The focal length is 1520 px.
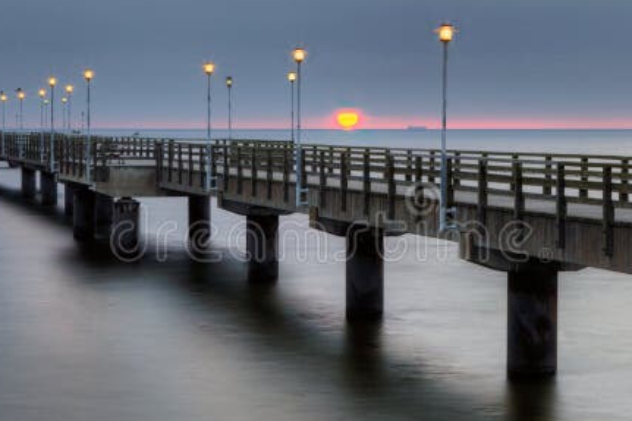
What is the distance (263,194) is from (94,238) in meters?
27.2

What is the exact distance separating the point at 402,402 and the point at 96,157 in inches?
1667

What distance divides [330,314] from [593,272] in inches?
695

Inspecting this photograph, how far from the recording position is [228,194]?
161ft

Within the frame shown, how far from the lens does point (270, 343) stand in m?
38.6

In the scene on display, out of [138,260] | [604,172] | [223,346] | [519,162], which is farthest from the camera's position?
[138,260]

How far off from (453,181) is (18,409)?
33.2 feet

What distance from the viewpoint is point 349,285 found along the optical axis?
43.1 metres

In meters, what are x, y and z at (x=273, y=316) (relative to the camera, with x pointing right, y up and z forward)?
(-1.23, -3.05, 44.00)

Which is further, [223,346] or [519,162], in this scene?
[223,346]

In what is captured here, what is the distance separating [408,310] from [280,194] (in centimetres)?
637

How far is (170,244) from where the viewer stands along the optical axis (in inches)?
2739

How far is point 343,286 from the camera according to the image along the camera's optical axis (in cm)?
5294

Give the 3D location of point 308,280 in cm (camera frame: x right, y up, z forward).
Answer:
(-26, -250, 5415)

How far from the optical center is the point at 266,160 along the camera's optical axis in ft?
157

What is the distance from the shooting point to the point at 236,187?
48.1 m

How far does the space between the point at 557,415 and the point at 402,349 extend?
933 centimetres

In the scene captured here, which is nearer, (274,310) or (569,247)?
(569,247)

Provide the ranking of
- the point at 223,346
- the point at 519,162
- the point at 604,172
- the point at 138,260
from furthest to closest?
the point at 138,260, the point at 223,346, the point at 519,162, the point at 604,172

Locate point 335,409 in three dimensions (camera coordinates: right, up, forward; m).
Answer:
(0.38, -3.97, 30.28)

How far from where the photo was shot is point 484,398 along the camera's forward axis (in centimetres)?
3127

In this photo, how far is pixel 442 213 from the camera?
104ft
